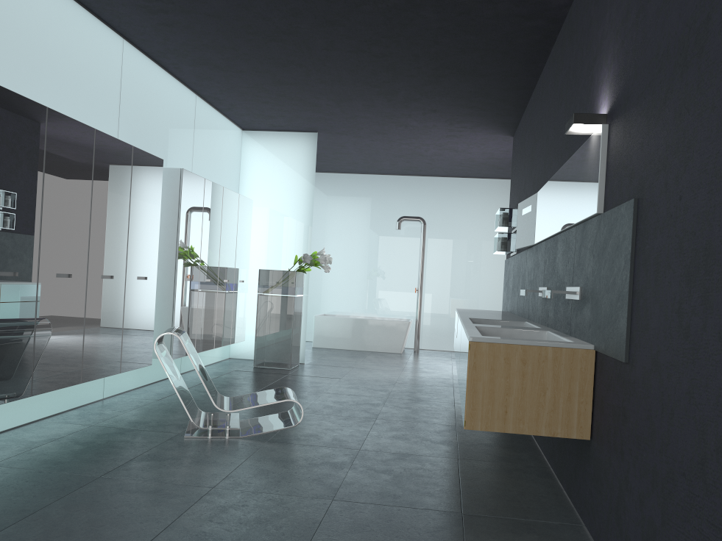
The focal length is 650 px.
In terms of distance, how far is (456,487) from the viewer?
4451 mm

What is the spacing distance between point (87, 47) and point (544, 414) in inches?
208

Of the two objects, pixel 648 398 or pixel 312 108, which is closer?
pixel 648 398

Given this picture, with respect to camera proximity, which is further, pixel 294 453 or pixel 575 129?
pixel 294 453

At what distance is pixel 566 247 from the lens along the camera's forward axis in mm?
4919

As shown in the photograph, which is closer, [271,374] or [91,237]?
[91,237]

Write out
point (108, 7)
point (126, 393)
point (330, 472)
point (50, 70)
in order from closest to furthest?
point (330, 472) < point (50, 70) < point (108, 7) < point (126, 393)

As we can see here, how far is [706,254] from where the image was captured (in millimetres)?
2286

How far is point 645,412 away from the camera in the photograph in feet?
9.34

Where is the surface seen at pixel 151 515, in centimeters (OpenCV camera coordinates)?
(-117, 137, 363)

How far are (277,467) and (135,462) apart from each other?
1.00m

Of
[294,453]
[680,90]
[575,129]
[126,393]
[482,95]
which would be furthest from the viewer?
[482,95]

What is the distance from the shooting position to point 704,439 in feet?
7.19

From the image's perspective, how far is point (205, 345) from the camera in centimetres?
854

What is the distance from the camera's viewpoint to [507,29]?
239 inches

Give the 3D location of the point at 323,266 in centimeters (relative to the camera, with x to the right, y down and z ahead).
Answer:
(-57, -6, 987)

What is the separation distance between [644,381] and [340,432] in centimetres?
349

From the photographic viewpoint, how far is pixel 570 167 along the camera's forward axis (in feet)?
16.0

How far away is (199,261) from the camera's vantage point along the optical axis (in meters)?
8.17

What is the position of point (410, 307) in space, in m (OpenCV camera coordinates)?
(1.08, 0.81, 14.21)

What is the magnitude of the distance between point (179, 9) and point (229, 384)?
14.4 feet

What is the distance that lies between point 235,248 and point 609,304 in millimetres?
6808

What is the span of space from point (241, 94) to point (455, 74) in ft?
9.79
